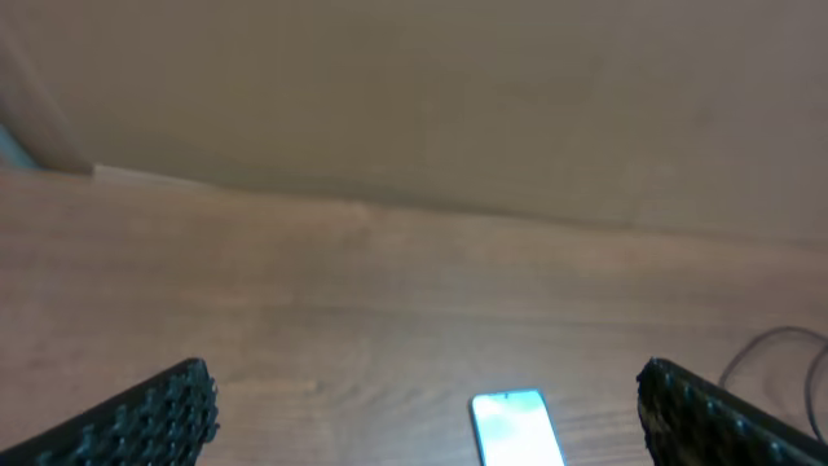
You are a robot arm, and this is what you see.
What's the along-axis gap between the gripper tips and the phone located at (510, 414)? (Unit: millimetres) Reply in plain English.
To be level with the phone located at (510, 414), the gripper must still advance 214 mm.
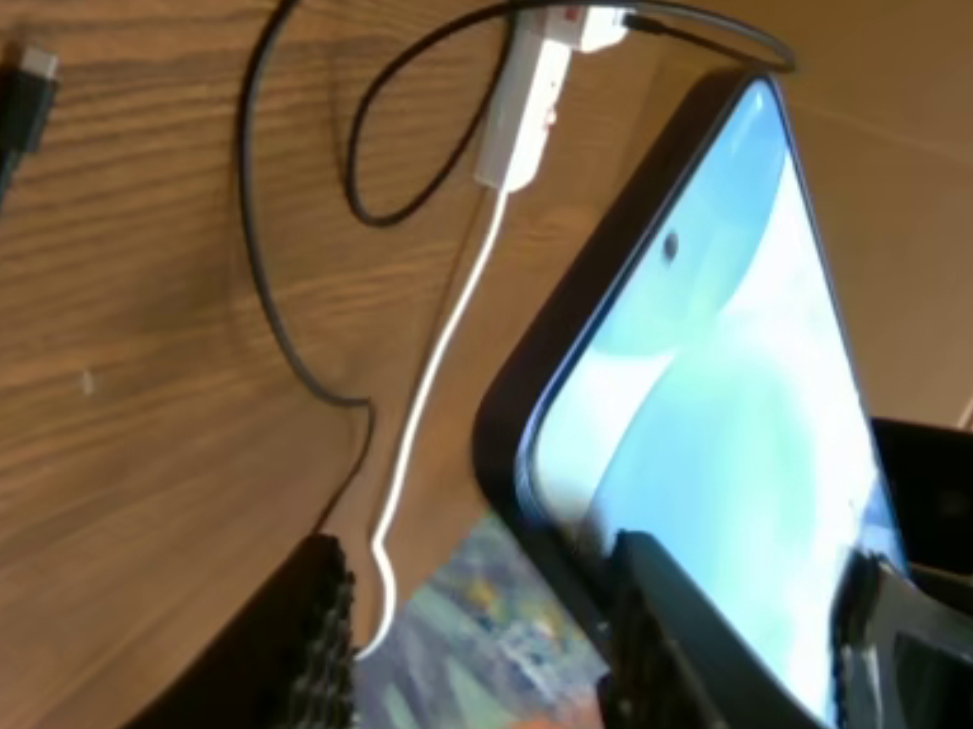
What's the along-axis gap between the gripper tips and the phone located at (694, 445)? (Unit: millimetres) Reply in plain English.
To be level with the phone located at (694, 445), the gripper must still advance 24 mm.
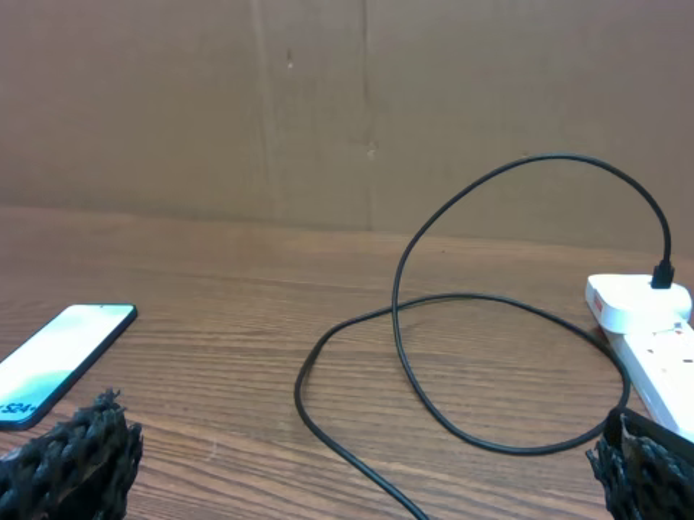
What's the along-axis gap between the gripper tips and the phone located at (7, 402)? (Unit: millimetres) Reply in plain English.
To be level with the phone located at (7, 402), the gripper must still advance 203 mm.
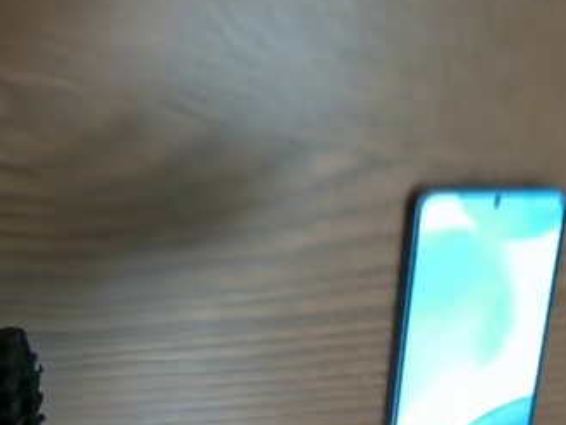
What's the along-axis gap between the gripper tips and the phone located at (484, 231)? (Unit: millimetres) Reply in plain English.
To be level with the phone located at (484, 231), the gripper must still advance 126 mm.
